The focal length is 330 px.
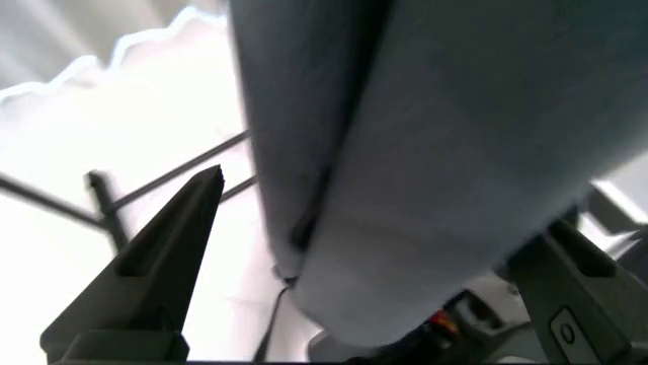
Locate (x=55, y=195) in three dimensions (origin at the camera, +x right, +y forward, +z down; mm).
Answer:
(-757, 917, 27)

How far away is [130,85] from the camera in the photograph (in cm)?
107.2

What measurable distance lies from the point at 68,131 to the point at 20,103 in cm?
21.0

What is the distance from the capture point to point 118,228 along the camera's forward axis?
85.1 centimetres

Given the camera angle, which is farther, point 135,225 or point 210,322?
point 135,225

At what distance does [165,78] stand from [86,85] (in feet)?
0.85

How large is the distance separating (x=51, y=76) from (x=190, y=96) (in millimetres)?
468

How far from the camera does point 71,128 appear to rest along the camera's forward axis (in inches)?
39.74

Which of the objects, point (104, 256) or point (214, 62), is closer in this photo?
point (104, 256)

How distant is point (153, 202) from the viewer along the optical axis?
905mm

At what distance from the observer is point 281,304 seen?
0.57 meters

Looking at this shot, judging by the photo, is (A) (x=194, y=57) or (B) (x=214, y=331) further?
(A) (x=194, y=57)

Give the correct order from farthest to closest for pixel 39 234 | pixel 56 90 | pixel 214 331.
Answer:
pixel 56 90 → pixel 39 234 → pixel 214 331

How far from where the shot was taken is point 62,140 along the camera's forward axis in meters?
0.99

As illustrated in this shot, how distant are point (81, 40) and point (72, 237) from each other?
610 mm

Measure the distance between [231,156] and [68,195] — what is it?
0.47 m

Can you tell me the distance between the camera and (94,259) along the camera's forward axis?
846 mm

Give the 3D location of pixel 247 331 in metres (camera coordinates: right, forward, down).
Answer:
(-0.178, 0.773, 0.345)

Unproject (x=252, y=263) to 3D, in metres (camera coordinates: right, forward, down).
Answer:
(-0.180, 0.842, 0.200)

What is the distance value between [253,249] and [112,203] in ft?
1.36

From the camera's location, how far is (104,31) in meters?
1.05

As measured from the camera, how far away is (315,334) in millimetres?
540

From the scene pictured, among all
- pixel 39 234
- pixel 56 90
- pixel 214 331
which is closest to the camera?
pixel 214 331
